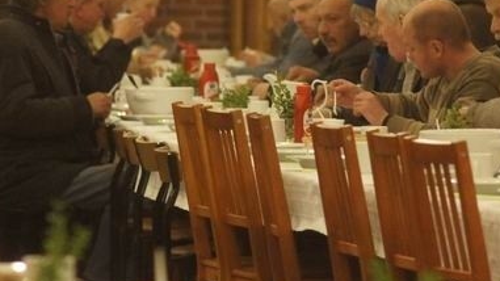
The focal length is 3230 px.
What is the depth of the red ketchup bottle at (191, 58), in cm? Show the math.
Edge pixels: (191, 42), (192, 73)
Actual span ≈ 15.6 cm
Span in pixels = √((192 - 191)² + (73 - 42)²) = 31 px
Depth = focal length · actual span / span in pixels = 3230 · 15.6 / 31 = 1625.4 cm
